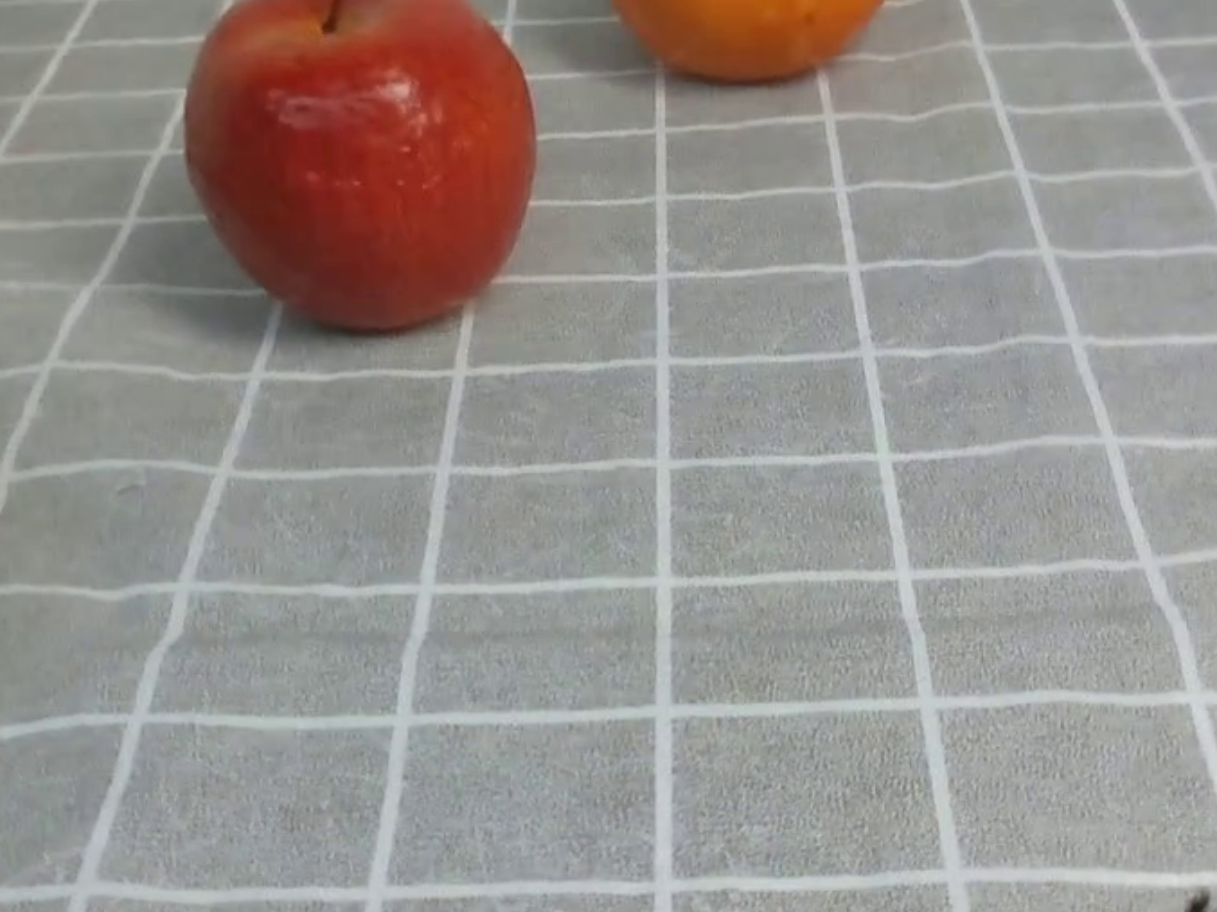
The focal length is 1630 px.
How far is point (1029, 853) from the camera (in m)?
0.270
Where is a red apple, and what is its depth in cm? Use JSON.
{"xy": [358, 89], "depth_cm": 35.0}
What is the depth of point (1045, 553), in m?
0.324
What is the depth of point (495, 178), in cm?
37.0
